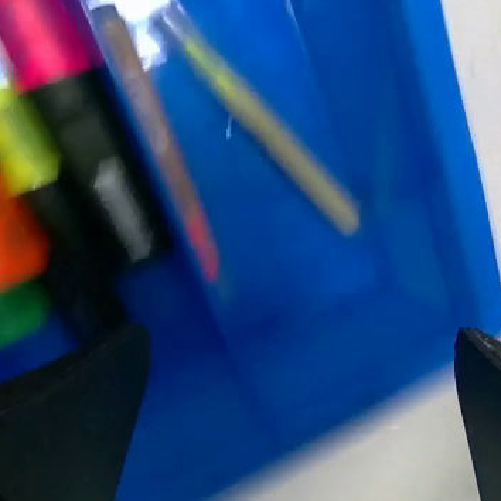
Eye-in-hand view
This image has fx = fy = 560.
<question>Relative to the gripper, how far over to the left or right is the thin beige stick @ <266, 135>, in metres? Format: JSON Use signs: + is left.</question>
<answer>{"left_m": 0.016}</answer>
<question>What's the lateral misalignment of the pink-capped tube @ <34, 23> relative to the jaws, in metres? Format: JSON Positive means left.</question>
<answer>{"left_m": 0.084}</answer>
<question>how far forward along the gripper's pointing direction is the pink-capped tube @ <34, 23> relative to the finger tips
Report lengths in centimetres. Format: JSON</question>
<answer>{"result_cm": 8.7}</answer>
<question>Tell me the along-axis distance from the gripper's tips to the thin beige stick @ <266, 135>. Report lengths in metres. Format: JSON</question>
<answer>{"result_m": 0.102}</answer>
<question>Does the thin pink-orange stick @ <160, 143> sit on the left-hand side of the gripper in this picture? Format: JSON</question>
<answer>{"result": true}</answer>
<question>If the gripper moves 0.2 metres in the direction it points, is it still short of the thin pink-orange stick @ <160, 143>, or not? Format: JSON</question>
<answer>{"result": false}</answer>
